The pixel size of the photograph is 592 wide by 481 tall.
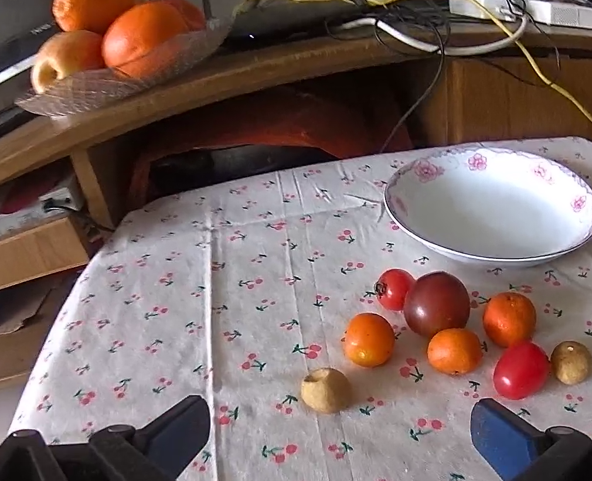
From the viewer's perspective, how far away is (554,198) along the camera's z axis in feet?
1.124

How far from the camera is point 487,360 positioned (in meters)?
0.238

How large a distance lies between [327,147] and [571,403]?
14.17 inches

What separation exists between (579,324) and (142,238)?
0.395 meters

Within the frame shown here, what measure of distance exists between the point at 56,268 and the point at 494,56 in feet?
1.722

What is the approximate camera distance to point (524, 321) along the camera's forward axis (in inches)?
9.06

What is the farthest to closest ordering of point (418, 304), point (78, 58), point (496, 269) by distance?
point (78, 58) → point (496, 269) → point (418, 304)

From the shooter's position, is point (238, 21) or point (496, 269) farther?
point (238, 21)

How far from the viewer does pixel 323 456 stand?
0.207 m

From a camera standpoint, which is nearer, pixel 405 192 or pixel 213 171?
pixel 405 192

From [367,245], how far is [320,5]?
0.369m

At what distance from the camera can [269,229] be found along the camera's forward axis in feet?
1.299

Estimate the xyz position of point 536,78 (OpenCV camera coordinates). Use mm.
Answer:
(264, -195, 417)

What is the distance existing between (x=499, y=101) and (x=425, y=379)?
350 millimetres

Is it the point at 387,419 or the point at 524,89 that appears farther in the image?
the point at 524,89

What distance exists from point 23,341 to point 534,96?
774 mm

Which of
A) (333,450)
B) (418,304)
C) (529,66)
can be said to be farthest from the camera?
(529,66)

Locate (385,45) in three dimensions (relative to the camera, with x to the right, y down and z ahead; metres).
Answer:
(0.082, -0.194, 0.391)

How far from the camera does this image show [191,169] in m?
0.498

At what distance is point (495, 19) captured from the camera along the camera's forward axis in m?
0.400

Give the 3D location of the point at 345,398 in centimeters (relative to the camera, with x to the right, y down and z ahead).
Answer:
(2.6, 8.5, 22.5)

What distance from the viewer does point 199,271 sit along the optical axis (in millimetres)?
365

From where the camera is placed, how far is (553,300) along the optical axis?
0.869 feet
